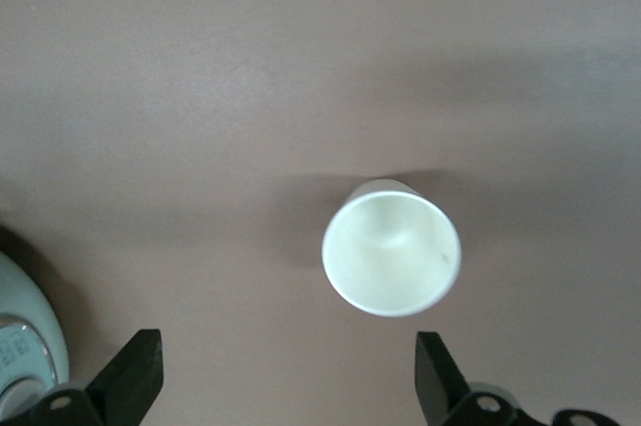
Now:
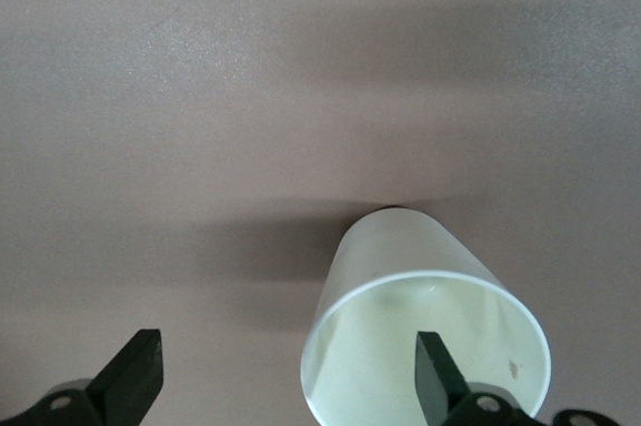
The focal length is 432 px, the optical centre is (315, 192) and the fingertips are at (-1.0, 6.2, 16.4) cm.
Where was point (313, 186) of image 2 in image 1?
[329, 166]
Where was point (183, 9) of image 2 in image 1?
[251, 59]
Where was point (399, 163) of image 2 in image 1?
[384, 150]
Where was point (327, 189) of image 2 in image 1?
[338, 167]
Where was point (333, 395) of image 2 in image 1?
[341, 273]
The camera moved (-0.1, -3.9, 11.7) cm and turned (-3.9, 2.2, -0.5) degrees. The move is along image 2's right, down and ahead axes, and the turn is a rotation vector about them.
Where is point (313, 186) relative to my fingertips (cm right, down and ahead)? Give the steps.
Match in image 1: (329, 166)
Lens distortion: small
Without the rotation = (329, 166) rotated by (3.9, -2.2, 0.5) degrees = (313, 136)
Shift in y = 136 - 186 = -50 px
Pixels from centre = 136 - 192 = -56 px
Depth = (focal length * move down - pixels from centre * move ahead) / shift = (432 * (-3.9) - (-56) * 11.7) / (-50) = (-1684.8 - (-655.2)) / (-50) = -1029.6 / (-50) = 20.6 cm
Right of the camera = (x - centre x) * depth / focal length = (313 - 315) * 20.6 / 432 = -0.1 cm
Down from the camera = (y - centre y) * depth / focal length = (186 - 192) * 20.6 / 432 = -0.3 cm
From the fingertips = (right, down, depth) - fingertips = (-0.1, -0.3, 20.6) - (-1.0, 6.2, 16.4) = (0.9, -6.5, 4.2) cm
If I closed now, would that point be between the fingertips? no
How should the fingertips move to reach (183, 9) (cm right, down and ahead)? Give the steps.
Match in image 1: (251, 59)
Lens distortion: small
Without the rotation = (251, 59) rotated by (3.9, -2.2, 0.5) degrees = (234, 24)
Shift in x = 234 - 183 = 51 px
Pixels from centre = 234 - 315 = -81 px
Depth = (focal length * move right - pixels from centre * move ahead) / shift = (432 * (-0.1) - (-81) * 11.7) / 51 = (-43.2 - (-947.7)) / 51 = 904.5 / 51 = 17.7 cm
Right of the camera = (x - centre x) * depth / focal length = (183 - 315) * 17.7 / 432 = -5.4 cm
Down from the camera = (y - centre y) * depth / focal length = (9 - 192) * 17.7 / 432 = -7.5 cm
From the fingertips = (right, down, depth) - fingertips = (-5.4, -7.5, 17.7) - (-1.0, 6.2, 16.4) = (-4.4, -13.7, 1.3) cm
If I closed now, would that point be between the fingertips? no
